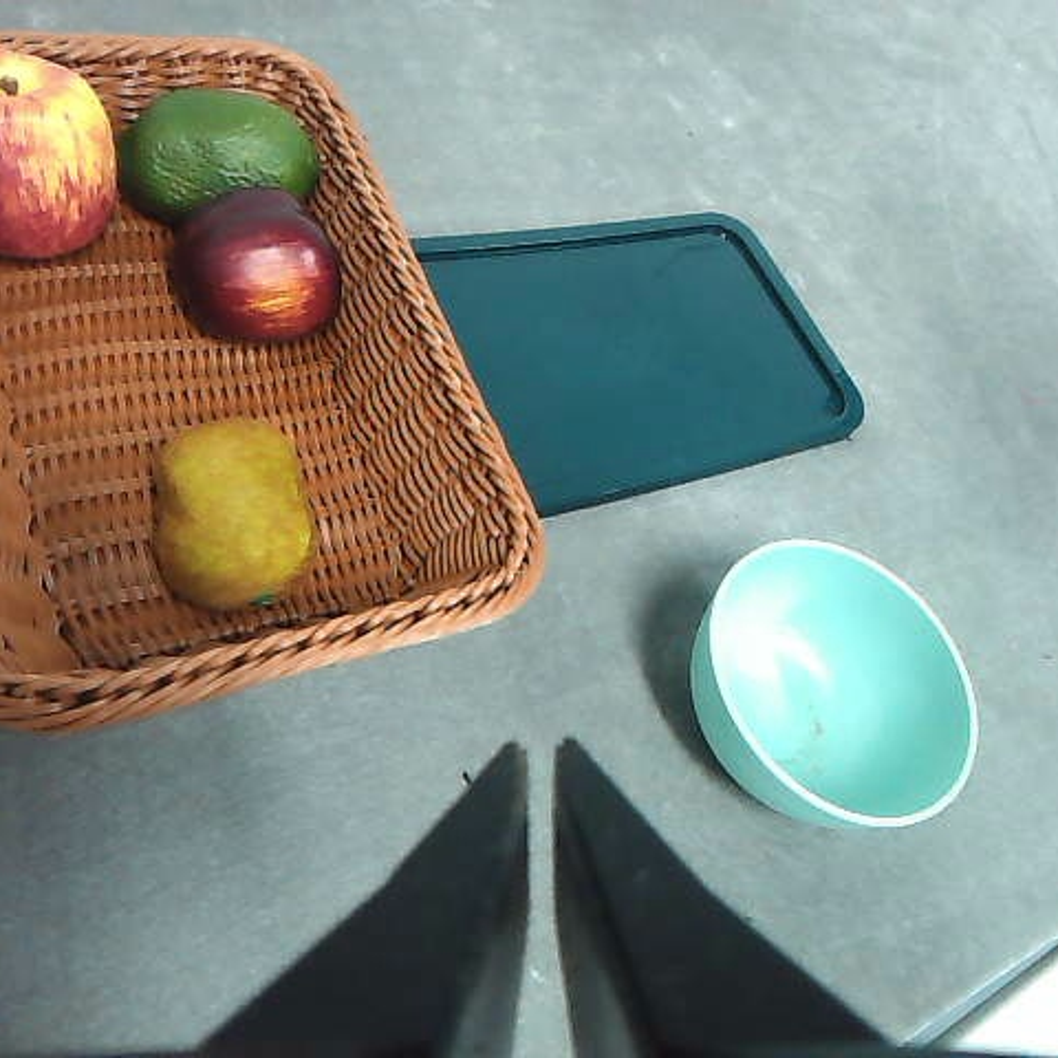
(1) the golden oval fruit how wide
Give it in millimeters.
Solution: 51
(2) Exceeds 30 mm in width: the dark red fruit? Return a boolean.
Solution: true
(3) Which has more distance from the camera: the golden oval fruit or the wicker basket?
Solution: wicker basket
